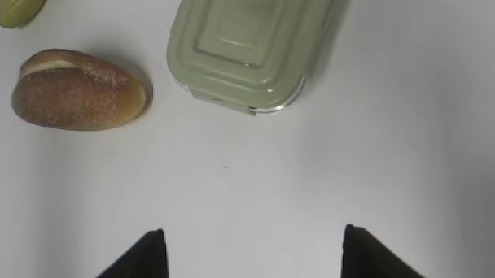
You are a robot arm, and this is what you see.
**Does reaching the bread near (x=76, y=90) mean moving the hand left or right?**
Left.

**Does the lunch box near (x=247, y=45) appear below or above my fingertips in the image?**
Above.

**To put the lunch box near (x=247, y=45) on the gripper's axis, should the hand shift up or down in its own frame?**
Up.

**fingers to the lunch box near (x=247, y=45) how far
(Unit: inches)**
About 6.9 inches.

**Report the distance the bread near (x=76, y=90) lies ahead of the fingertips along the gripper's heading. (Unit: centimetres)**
About 20.2 centimetres.

